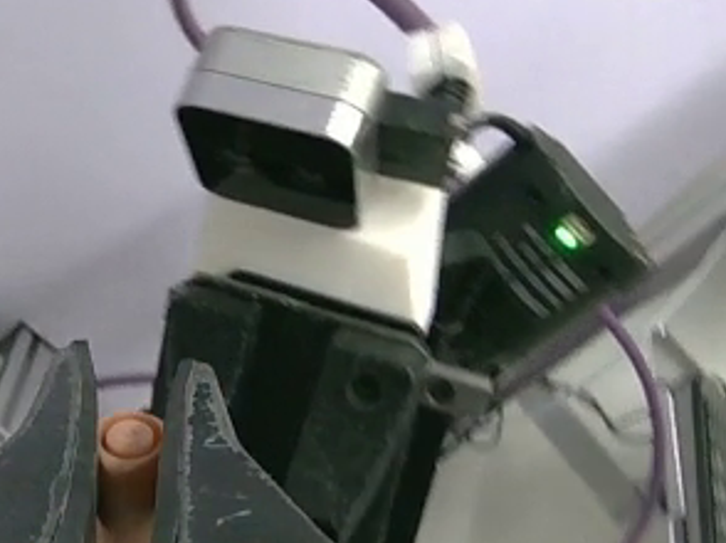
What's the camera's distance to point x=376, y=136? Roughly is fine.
8 inches.

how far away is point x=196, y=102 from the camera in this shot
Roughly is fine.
8 inches.

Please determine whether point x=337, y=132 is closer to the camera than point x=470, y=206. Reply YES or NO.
YES.

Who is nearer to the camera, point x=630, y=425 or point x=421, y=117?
Point x=421, y=117.

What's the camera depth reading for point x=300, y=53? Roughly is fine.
8 inches.

